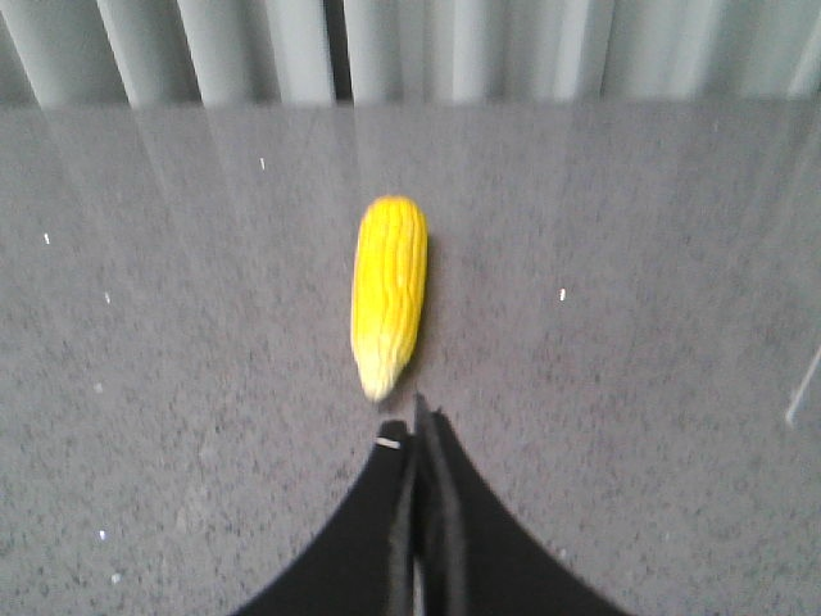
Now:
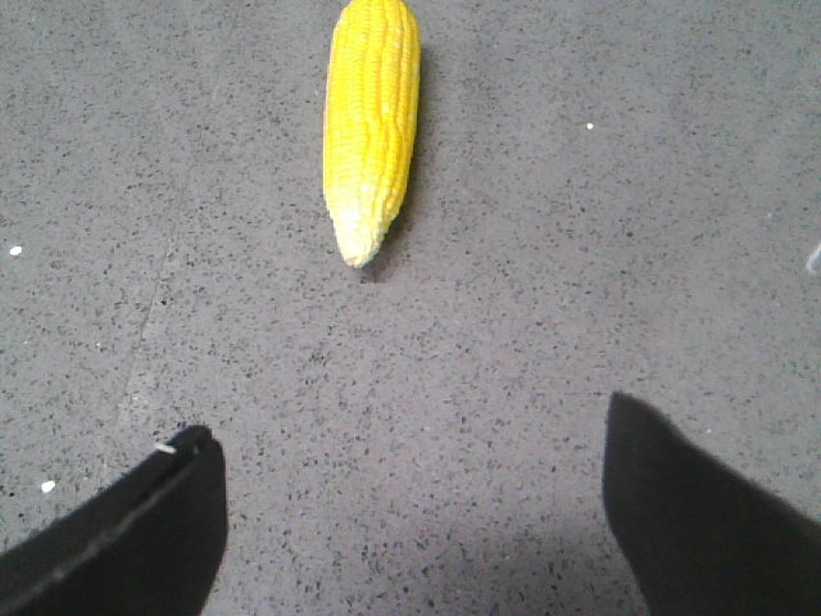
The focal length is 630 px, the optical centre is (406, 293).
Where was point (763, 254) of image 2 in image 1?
[706, 396]
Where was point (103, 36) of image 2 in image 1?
[176, 224]
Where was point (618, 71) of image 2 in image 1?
[584, 254]
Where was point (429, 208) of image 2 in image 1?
[434, 356]
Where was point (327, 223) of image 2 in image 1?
[352, 366]
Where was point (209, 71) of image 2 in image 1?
[260, 251]
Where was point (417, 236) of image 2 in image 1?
[424, 377]
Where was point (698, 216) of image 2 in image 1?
[652, 365]
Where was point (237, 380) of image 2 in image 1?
[275, 492]
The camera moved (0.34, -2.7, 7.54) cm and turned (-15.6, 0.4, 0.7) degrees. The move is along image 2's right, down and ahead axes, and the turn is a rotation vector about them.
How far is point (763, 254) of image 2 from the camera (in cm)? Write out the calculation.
Match in image 1: (706, 396)
Lens distortion: small
With the camera's turn undone = (706, 396) rotated by (15.6, -0.4, -0.7) degrees = (699, 220)
Disparity in x = 699 - 763 = -64 px
Pixels from centre = 699 - 406 = 293 px
Depth = (focal length * move right - pixels from centre * move ahead) / disparity = (630 * 0.34 - 293 * 7.54) / (-64) = (214.2 - 2209.22) / (-64) = -1995.02 / (-64) = 31.2 cm
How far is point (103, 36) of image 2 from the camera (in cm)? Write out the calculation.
Match in image 1: (176, 224)
Lens distortion: small
With the camera's turn undone = (176, 224) rotated by (15.6, -0.4, -0.7) degrees = (153, 43)
Disparity in x = 153 - 103 = 50 px
Pixels from centre = 153 - 406 = -253 px
Depth = (focal length * move right - pixels from centre * move ahead) / disparity = (630 * 0.34 - (-253) * 7.54) / 50 = (214.2 - (-1907.62)) / 50 = 2121.82 / 50 = 42.4 cm
